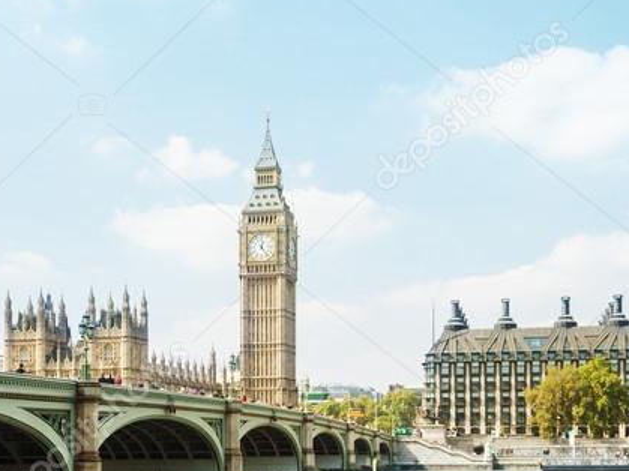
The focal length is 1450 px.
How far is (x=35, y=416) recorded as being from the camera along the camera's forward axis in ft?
184

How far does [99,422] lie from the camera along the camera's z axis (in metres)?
63.0

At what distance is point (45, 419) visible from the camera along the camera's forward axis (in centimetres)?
5801

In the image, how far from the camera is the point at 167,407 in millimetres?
73069

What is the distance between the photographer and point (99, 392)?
6078 cm

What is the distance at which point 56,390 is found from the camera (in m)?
58.7

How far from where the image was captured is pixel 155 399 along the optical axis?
70875 millimetres
